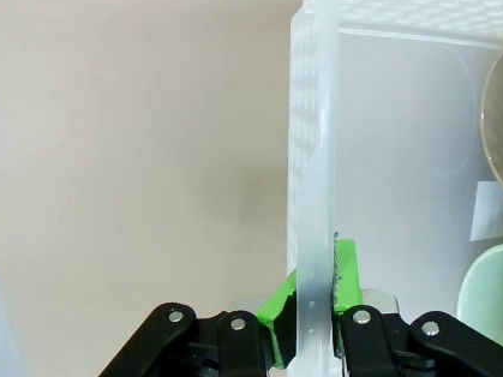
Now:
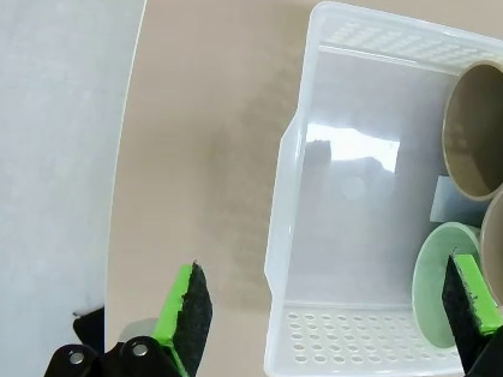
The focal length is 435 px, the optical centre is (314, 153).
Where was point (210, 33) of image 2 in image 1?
[1, 39]
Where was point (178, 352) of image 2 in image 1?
on the gripper
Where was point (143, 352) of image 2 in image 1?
on the gripper
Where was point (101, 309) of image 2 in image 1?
hidden
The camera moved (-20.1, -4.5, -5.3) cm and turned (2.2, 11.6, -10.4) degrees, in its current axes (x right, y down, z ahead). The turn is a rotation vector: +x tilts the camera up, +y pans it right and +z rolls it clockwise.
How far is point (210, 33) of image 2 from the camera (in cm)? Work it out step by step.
Match in image 1: (1, 39)
Lens distortion: too large to triangulate
Depth ≈ 26.8 cm
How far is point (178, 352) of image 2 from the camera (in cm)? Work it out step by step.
Match in image 1: it moves with the camera, so can't triangulate
Depth ≈ 11.6 cm
